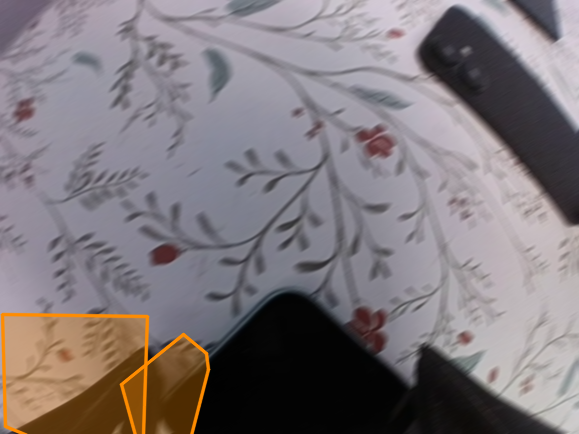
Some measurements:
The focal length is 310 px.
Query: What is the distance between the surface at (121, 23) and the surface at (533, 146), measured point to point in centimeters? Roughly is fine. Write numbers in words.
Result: twenty-three centimetres
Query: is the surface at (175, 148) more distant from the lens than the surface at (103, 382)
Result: yes
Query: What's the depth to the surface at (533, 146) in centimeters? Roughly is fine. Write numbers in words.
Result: thirteen centimetres
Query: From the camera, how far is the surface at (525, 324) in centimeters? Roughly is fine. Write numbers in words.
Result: twelve centimetres
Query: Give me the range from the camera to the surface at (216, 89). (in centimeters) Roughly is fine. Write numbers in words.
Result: twelve centimetres
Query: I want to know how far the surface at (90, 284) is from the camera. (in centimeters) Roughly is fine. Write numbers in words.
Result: ten centimetres
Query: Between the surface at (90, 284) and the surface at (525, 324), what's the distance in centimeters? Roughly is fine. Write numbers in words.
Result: twenty centimetres
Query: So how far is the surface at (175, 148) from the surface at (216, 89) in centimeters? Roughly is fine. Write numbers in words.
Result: three centimetres
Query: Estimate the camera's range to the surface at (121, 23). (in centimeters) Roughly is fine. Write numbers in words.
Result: twelve centimetres
